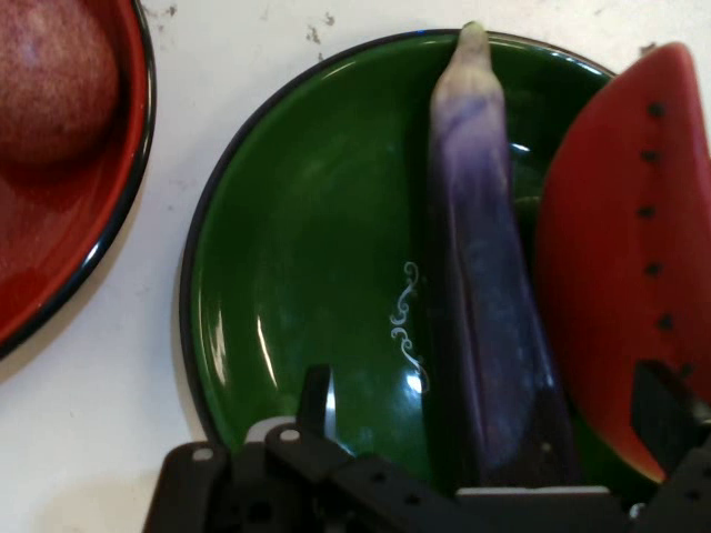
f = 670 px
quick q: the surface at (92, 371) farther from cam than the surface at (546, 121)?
no
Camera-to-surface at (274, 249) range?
I'd say 27.2 cm.
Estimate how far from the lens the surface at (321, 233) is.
Approximately 28.0 cm.
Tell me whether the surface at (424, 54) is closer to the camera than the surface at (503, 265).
no
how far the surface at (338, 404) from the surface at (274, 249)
Roughly 6.7 cm in a straight line.
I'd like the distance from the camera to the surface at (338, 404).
Approximately 26.1 cm.
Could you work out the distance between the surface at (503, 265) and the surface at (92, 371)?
15.9 cm
